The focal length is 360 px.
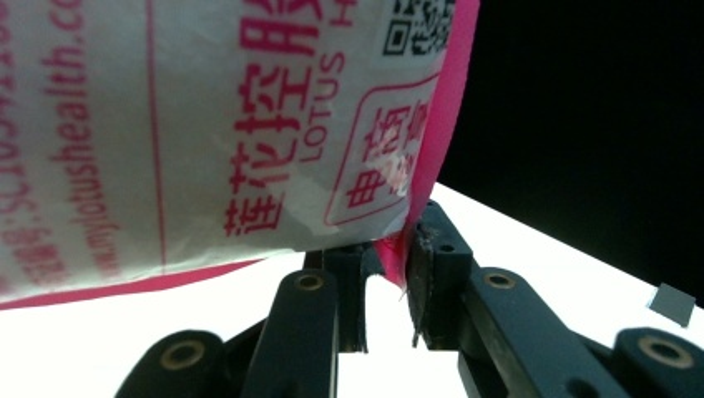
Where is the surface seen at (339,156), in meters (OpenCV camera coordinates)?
(-0.002, -0.007, 0.061)

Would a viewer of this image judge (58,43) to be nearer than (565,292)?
Yes

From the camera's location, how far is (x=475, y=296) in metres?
0.07

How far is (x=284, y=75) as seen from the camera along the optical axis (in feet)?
0.16

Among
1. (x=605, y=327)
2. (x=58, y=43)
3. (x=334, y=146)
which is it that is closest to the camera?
(x=58, y=43)

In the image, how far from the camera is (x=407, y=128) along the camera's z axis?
0.211ft

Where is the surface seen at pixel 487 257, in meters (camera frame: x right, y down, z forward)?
(0.094, 0.041, 0.252)

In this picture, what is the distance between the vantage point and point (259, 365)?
5.0cm

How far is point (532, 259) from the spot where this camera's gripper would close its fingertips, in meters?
0.19

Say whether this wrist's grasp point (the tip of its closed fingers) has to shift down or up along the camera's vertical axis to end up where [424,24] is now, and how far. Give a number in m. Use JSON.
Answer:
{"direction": "up", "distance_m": 0.034}

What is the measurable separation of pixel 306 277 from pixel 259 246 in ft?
0.04

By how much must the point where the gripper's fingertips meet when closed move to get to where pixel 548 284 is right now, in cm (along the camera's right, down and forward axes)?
(11.9, 4.8, 12.1)

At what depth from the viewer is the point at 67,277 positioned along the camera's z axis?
57 millimetres

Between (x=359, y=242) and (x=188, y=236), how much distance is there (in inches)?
1.38

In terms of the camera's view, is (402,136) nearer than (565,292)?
Yes

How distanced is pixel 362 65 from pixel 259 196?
2.7 centimetres

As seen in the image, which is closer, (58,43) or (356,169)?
(58,43)

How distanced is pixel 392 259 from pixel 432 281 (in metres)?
0.02

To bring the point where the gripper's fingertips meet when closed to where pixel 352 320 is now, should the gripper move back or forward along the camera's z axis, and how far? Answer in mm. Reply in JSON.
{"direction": "back", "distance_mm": 34}

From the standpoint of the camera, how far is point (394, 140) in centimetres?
6.5

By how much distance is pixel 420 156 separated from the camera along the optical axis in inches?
2.98

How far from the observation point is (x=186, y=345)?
2.21 inches

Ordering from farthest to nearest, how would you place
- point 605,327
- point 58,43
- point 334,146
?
point 605,327 → point 334,146 → point 58,43

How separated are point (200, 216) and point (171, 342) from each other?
2.0 cm

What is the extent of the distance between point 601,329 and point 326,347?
0.716 ft

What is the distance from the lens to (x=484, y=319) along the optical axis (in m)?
0.06

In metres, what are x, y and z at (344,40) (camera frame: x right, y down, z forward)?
(-0.001, -0.022, 0.049)
